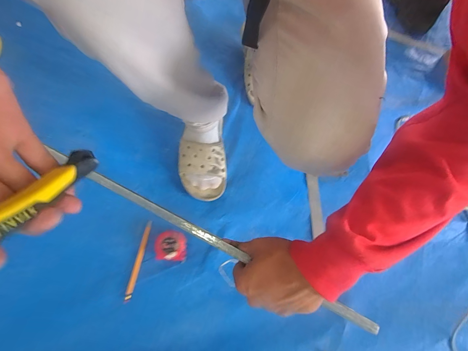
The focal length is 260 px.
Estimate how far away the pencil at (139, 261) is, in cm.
56.0
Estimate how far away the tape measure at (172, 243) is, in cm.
55.6
